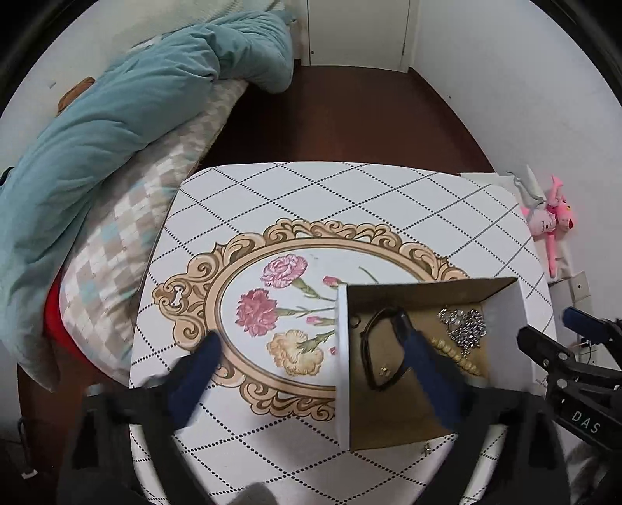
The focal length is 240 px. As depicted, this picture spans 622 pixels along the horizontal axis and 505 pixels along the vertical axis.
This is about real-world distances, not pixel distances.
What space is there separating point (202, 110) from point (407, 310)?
0.549m

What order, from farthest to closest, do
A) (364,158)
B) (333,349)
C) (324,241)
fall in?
(364,158) > (324,241) > (333,349)

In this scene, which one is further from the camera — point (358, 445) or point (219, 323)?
point (219, 323)

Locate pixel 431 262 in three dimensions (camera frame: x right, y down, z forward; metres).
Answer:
(0.137, -0.002, 0.253)

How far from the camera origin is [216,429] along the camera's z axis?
0.182 m

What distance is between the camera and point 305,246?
26.5 cm

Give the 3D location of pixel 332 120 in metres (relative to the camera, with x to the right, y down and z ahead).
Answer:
(0.103, -0.758, 1.092)

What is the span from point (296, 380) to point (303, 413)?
0.034m

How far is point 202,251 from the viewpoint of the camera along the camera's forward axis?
0.266m

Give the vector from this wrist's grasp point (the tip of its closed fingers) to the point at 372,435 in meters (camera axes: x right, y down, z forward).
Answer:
(0.047, 0.099, 0.017)

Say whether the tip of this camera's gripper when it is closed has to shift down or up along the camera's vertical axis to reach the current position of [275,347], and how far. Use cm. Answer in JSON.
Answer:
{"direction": "down", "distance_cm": 4.6}

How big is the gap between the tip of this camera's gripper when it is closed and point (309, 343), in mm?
100

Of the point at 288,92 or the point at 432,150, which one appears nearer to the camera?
the point at 432,150

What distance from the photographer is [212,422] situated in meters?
0.184

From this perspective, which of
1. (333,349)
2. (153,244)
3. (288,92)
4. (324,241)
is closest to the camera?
(333,349)

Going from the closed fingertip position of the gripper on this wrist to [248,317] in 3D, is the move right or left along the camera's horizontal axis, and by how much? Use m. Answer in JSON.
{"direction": "left", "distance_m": 0.066}

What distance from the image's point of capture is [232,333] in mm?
225

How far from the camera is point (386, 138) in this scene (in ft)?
3.371

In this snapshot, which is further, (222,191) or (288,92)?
(288,92)

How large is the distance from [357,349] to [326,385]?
0.151 feet

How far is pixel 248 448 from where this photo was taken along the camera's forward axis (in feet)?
0.571

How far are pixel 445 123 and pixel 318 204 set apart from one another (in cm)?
141.6

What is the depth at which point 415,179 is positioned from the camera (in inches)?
12.16

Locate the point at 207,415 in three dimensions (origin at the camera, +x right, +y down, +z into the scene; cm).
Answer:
(-10.6, 15.3, 18.7)

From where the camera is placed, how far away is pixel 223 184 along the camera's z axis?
31.2cm

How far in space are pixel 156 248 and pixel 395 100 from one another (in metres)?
1.609

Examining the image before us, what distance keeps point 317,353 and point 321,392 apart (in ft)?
0.126
